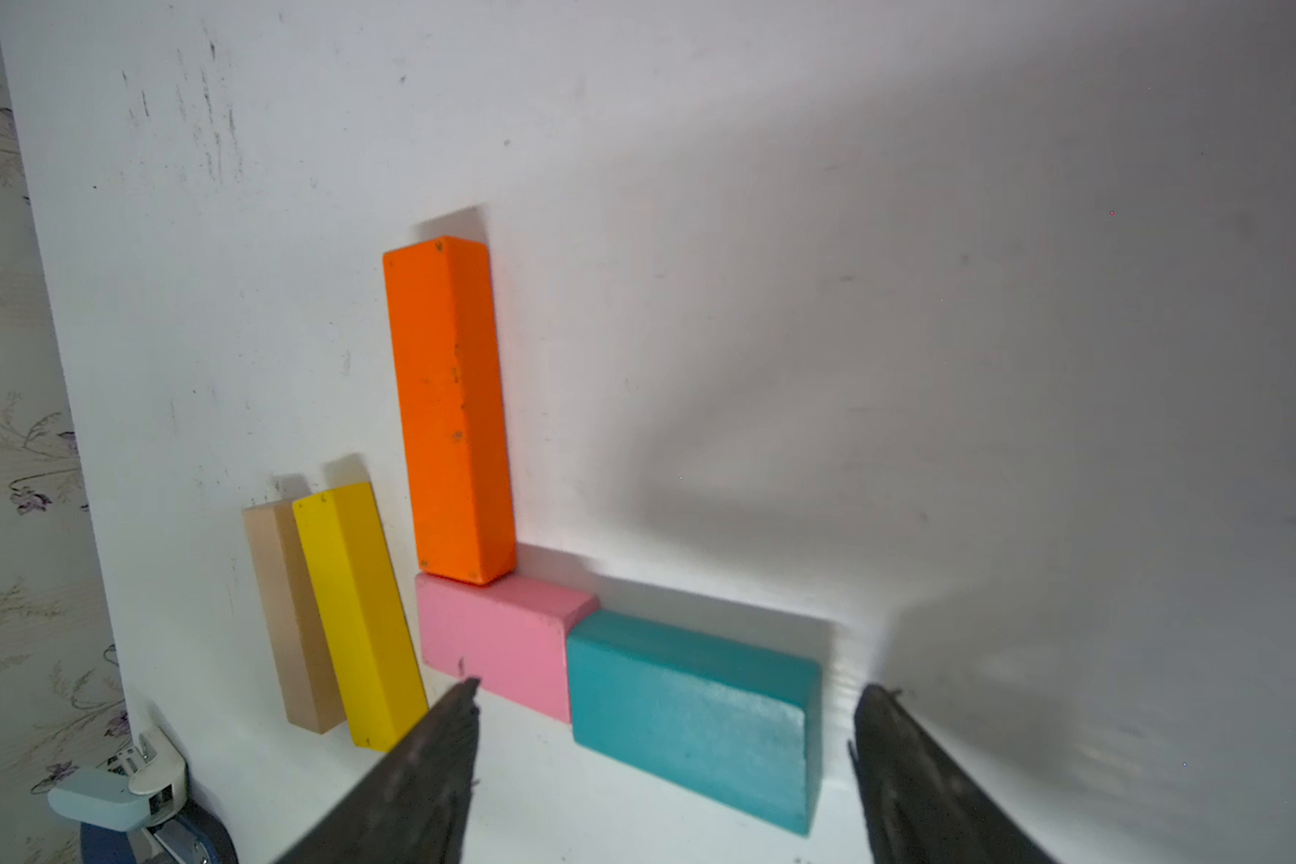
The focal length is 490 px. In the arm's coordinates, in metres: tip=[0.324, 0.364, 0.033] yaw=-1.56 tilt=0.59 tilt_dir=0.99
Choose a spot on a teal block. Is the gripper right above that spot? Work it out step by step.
Teal block: pixel (690, 709)
Going straight down, the gripper lands at: (697, 688)
Error right in the picture ≈ -0.001 m
Error up in the picture ≈ -0.006 m
Picture right, in the arm's axes = (cos(yaw), sin(yaw)) = (cos(-1.56), sin(-1.56)) = (0.011, -1.000)
Picture up, in the arm's axes = (-sin(yaw), cos(yaw)) = (1.000, 0.011)
Move = error right × picture right + error up × picture up = -0.001 × (0.011, -1.000) + (-0.006) × (1.000, 0.011) = (-0.006, 0.001) m
Goal = tip + move = (0.324, 0.364) + (-0.006, 0.001) = (0.318, 0.365) m
Length of the move = √((-0.006)² + 0.001²) = 0.006 m
Lined up (within 0.02 m)? 0.006 < 0.02, so yes
